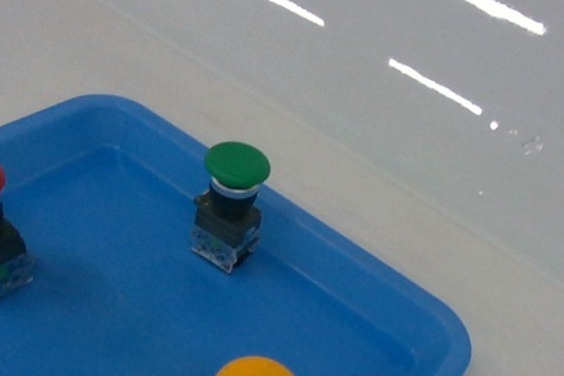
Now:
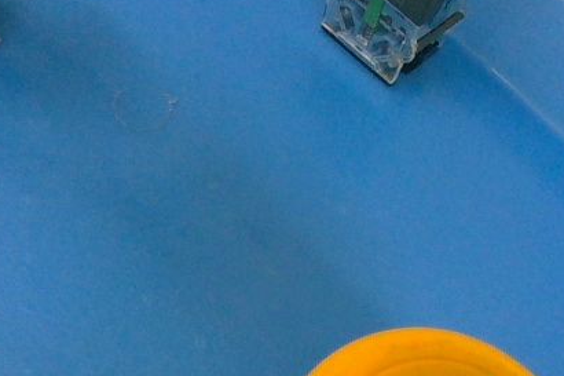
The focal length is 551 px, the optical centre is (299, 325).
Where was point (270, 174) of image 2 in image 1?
[173, 323]
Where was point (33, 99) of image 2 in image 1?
[52, 303]
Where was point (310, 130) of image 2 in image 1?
[191, 300]
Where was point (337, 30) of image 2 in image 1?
[199, 251]
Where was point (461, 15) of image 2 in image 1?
[258, 238]
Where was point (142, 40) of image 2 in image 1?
[102, 269]
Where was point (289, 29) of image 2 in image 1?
[175, 253]
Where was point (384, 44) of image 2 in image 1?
[222, 256]
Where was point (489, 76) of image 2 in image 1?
[280, 262]
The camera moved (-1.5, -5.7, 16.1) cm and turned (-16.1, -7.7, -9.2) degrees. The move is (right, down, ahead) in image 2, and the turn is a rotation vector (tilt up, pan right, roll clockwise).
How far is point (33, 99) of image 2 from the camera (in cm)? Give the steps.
In image 1: (52, 303)
Lens distortion: small
Corrected for the turn = (52, 303) rotated by (16.1, 7.7, 9.2) degrees = (144, 113)
Parallax in x = 144 - 33 = 111 px
Pixels from centre = 144 - 299 = -155 px
Depth = (focal length * move right - pixels from centre * move ahead) / parallax = (551 * (-1.5) - (-155) * 16.1) / 111 = (-826.5 - (-2495.5)) / 111 = 1669 / 111 = 15.0 cm
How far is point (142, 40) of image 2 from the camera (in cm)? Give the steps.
In image 1: (102, 269)
Lens distortion: small
Corrected for the turn = (102, 269) rotated by (16.1, 7.7, 9.2) degrees = (195, 82)
Parallax in x = 195 - 142 = 53 px
Pixels from centre = 195 - 299 = -104 px
Depth = (focal length * move right - pixels from centre * move ahead) / parallax = (551 * (-1.5) - (-104) * 16.1) / 53 = (-826.5 - (-1674.4)) / 53 = 847.9 / 53 = 16.0 cm
